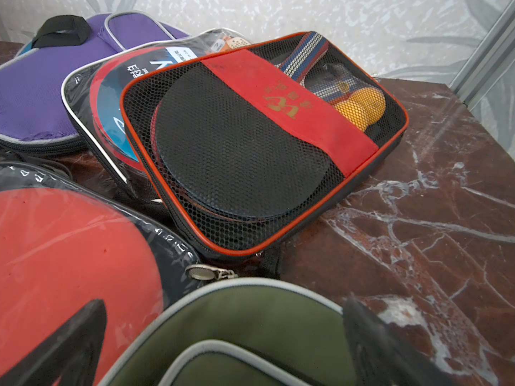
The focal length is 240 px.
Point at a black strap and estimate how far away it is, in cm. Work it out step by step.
Pixel: (64, 30)
Edge pixels: (59, 15), (61, 46)
Apparent span = sqrt((61 - 59)^2 + (46 - 15)^2) = 31 px
Physical span: about 3.8 cm
Depth = focal length * physical span / apparent span = 240 * 3.8 / 31 = 29.4 cm
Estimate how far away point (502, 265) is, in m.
0.188
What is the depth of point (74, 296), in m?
0.130
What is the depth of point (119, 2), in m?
0.391
